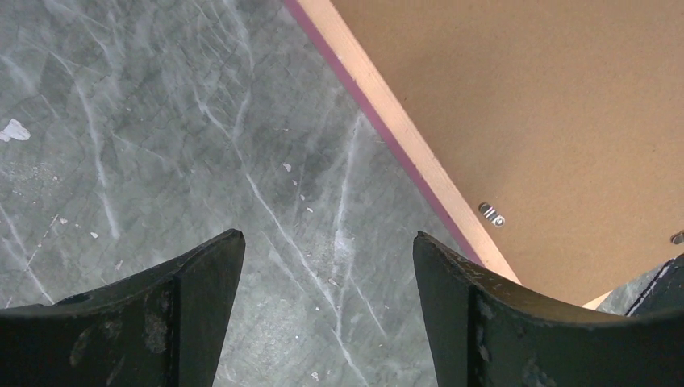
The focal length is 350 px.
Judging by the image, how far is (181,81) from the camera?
187 millimetres

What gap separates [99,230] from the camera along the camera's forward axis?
187 mm

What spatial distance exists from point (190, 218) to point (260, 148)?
57 mm

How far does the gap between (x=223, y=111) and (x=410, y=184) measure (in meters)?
0.126

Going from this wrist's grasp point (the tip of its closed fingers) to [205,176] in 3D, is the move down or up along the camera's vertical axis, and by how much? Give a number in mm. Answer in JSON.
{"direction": "up", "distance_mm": 29}

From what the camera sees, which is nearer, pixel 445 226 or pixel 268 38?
pixel 268 38

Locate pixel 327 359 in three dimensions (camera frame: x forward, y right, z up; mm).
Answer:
(238, -9, -113)

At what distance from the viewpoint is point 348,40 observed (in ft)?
0.635

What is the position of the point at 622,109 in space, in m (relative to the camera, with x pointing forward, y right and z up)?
(0.224, 0.183, 0.056)

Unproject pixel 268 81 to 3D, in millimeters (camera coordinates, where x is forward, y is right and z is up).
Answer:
(200, -42, 66)

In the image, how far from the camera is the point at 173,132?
0.624ft

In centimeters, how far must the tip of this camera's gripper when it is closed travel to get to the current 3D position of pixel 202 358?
6.5

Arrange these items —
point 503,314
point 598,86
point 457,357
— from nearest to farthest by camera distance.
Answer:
point 503,314 → point 457,357 → point 598,86

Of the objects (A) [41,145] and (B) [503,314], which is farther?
(A) [41,145]

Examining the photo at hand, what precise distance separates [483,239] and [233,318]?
0.172 meters

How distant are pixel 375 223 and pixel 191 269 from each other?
15.0 centimetres

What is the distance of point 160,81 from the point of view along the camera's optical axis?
185 millimetres

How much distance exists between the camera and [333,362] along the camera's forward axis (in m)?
0.240

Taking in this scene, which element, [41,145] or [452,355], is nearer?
[452,355]

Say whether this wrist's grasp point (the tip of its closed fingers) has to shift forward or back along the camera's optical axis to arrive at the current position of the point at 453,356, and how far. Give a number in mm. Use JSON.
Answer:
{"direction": "back", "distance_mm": 53}

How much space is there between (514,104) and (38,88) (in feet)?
0.863

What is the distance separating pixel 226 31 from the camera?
0.190 m

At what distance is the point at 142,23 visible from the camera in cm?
17.8

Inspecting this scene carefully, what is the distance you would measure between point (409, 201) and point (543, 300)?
0.162 m

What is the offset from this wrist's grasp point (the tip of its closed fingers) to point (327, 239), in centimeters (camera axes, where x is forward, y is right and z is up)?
(7.5, -0.3, -1.1)

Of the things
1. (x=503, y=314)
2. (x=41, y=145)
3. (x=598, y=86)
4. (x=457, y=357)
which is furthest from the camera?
(x=598, y=86)

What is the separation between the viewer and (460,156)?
0.740ft
